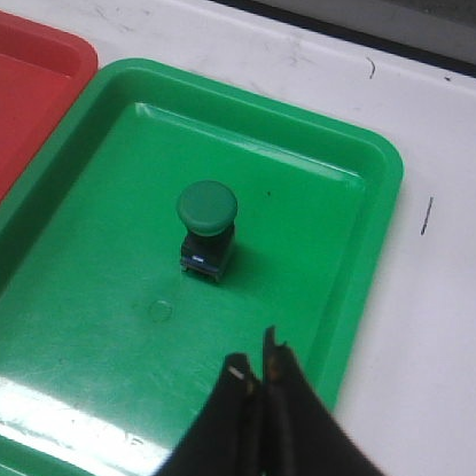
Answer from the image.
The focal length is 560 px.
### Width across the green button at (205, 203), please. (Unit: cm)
3.6 centimetres wide.

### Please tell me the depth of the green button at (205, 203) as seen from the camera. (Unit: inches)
I'd say 13.8 inches.

